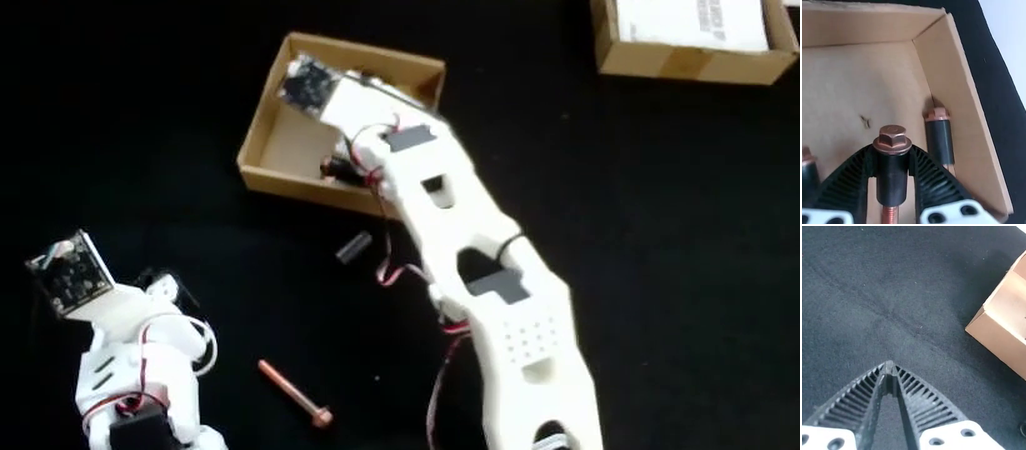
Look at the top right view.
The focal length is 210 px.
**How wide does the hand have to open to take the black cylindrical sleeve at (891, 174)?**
0.7 inches

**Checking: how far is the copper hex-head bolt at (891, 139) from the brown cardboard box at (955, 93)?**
3.1 inches

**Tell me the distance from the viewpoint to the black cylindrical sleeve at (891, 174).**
4.5 inches

